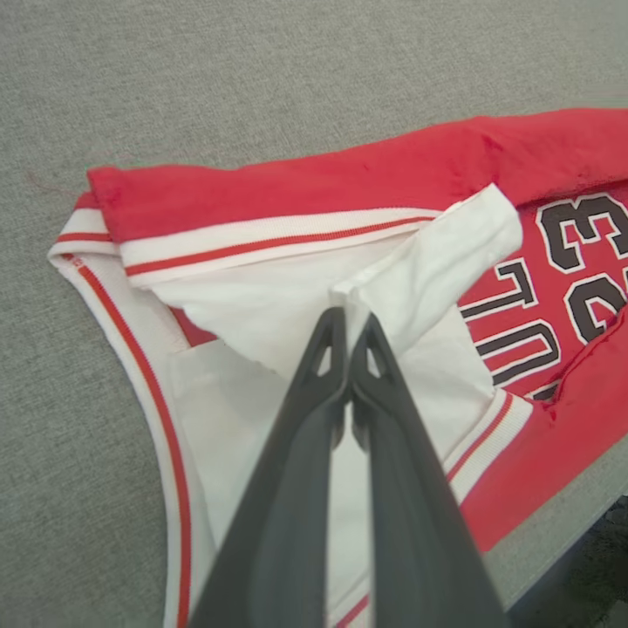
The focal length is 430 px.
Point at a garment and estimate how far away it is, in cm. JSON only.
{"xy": [206, 241], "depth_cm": 16.4}
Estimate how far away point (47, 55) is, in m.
0.188
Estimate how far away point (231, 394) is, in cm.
16.4
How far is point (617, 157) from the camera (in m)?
0.237
